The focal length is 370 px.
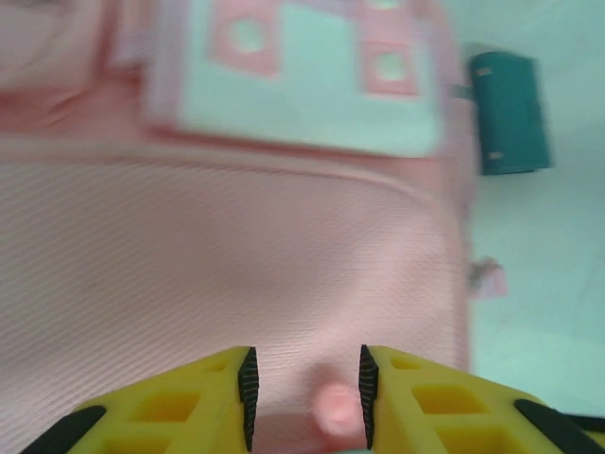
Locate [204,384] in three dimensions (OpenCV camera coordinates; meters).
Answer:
(-0.019, 0.030, 0.071)

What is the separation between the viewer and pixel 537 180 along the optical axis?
36.1 cm

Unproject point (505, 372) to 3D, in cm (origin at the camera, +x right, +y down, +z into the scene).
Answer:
(18.3, 13.2, 33.3)

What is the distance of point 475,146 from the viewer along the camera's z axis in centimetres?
32.8

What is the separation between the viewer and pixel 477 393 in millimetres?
66

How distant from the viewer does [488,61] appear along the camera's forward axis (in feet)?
1.061

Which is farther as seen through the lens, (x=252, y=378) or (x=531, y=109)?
(x=531, y=109)

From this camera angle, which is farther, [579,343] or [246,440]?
[579,343]

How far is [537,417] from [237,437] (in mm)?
53

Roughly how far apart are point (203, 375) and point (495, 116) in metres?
0.336

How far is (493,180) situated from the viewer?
337 mm

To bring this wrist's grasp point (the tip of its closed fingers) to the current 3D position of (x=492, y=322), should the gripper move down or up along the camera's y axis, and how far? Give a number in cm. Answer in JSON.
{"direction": "down", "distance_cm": 5.0}

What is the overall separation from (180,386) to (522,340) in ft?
1.191

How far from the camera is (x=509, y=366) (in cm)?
33.5

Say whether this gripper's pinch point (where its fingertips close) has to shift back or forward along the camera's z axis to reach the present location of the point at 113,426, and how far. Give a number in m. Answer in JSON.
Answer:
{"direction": "back", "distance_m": 0.035}

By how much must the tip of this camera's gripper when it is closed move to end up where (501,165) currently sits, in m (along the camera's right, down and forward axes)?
(0.170, -0.087, 0.226)

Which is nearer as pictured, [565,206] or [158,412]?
[158,412]

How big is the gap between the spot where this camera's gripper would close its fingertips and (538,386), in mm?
358

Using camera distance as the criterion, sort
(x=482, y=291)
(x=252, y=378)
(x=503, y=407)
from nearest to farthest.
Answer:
(x=503, y=407), (x=252, y=378), (x=482, y=291)

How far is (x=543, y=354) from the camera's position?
35.4 cm

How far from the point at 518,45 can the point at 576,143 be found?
121 millimetres

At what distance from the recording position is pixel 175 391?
0.233 ft

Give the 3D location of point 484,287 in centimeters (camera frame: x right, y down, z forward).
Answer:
(16.0, 5.4, 32.7)

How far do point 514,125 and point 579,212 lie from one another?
137 millimetres

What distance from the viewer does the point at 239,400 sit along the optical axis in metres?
0.073

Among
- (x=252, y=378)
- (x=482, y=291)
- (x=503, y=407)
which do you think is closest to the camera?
(x=503, y=407)

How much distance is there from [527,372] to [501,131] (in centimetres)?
22.4
